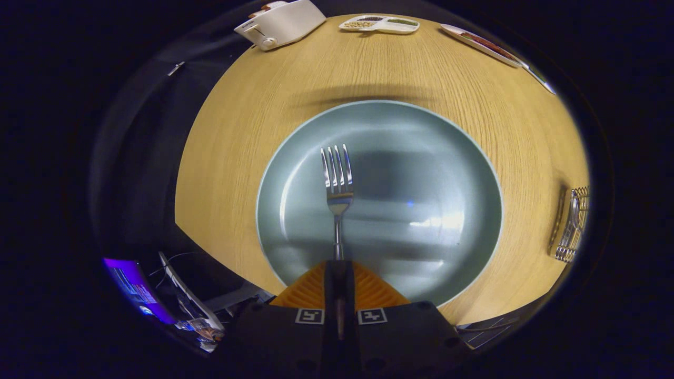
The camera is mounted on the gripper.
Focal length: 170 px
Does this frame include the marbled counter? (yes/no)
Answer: No.
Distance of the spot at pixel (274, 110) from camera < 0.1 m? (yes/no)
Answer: No.
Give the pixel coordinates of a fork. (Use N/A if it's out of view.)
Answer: (337, 181)
